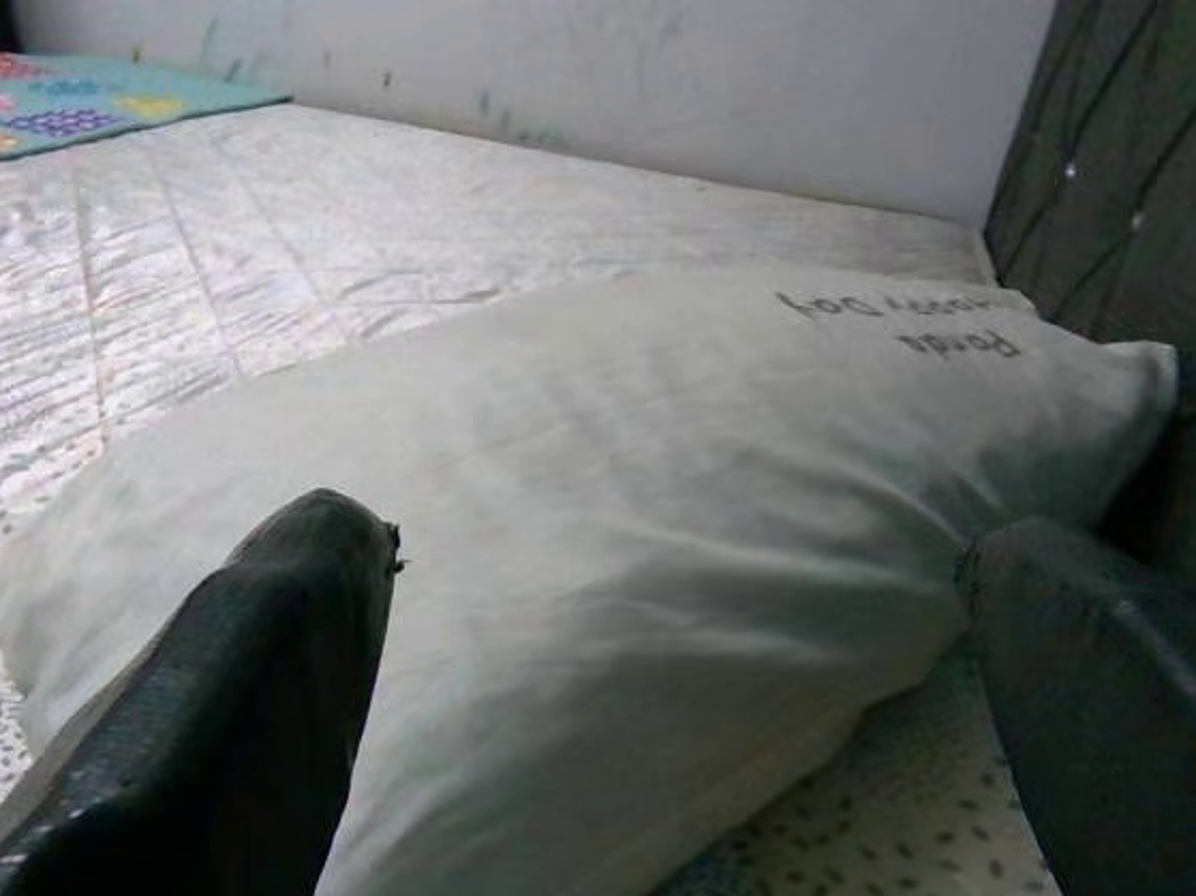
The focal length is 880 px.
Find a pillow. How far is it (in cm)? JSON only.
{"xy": [687, 501], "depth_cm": 31.5}
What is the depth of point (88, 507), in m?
0.350
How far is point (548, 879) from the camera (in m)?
0.237
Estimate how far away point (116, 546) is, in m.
0.316
